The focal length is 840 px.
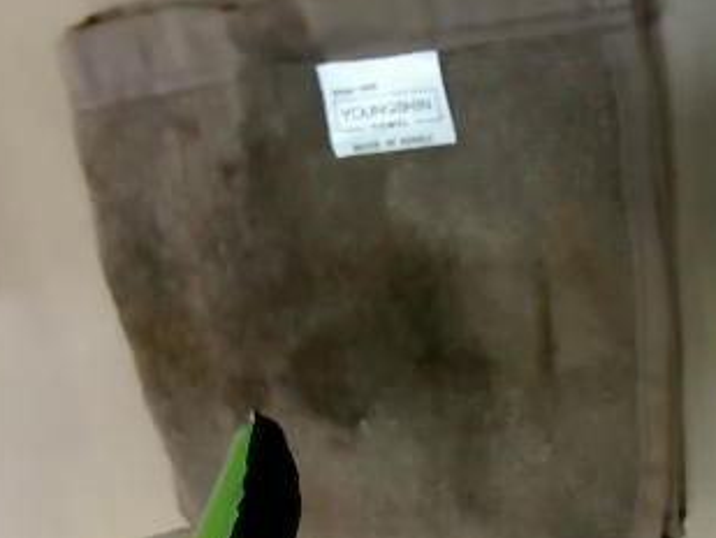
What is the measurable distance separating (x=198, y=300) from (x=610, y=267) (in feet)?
0.371

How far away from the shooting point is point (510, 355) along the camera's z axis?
212mm

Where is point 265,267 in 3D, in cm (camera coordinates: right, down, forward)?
(-2.5, 0.0, 22.5)

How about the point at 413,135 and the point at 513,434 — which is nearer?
the point at 413,135

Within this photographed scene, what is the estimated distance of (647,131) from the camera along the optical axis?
178 millimetres

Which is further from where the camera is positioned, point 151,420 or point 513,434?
point 151,420

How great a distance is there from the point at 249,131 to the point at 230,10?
0.099ft

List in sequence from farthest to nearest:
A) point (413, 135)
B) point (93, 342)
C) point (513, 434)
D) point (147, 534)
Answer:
1. point (147, 534)
2. point (93, 342)
3. point (513, 434)
4. point (413, 135)

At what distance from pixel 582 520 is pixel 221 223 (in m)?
0.124

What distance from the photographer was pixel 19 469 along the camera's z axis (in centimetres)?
31.9

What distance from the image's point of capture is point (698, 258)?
0.639 ft

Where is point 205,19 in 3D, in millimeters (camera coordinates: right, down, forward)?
(-39, -60, 201)

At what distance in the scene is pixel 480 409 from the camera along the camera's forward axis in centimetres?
22.0

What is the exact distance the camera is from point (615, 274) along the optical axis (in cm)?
19.5

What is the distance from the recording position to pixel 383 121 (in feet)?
0.649

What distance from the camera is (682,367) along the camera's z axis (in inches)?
8.16

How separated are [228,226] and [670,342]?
4.62 inches
